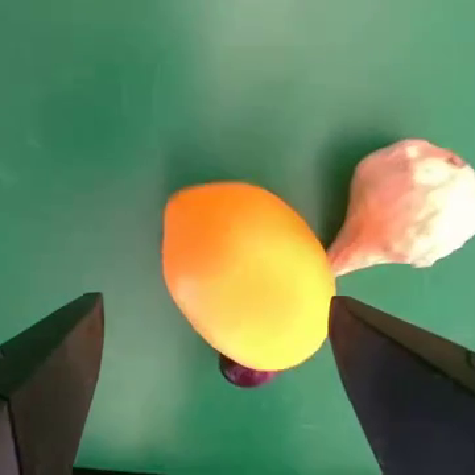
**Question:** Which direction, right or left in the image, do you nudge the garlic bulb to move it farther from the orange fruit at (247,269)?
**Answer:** Right

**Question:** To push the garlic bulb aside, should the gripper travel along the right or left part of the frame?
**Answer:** Right

